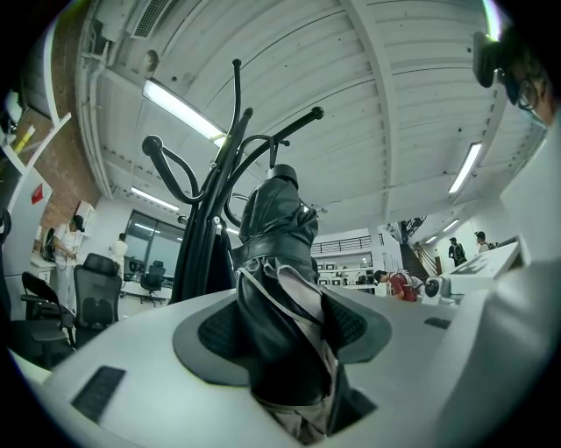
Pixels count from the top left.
How far away does the folded black umbrella at <276, 263> sit from the point where this was shot in mm? A rough figure will do. Answer in a sentence. -> The folded black umbrella at <276, 263> has a depth from the camera of 97 millimetres.
Checking: how far is the spot at pixel <278, 297> from my camera right now in mm? A rough figure will do. Tell me briefly. -> The spot at pixel <278, 297> sits 85 millimetres from the camera.
How far back from the spot at pixel <210, 146> is the spot at pixel <201, 174> along the optical axis in mm? A rough figure will do. Answer in a sentence. -> Relative to the spot at pixel <210, 146>, the spot at pixel <201, 174> is further back by 526 millimetres.
